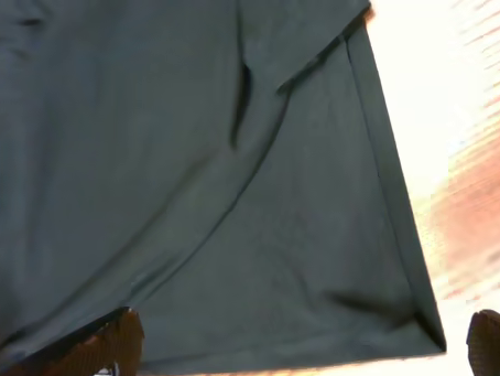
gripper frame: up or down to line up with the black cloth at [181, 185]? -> The gripper should go down.
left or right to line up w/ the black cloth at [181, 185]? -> That's left.
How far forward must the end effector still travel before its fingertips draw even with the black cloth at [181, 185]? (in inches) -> Estimated 8.6 in.
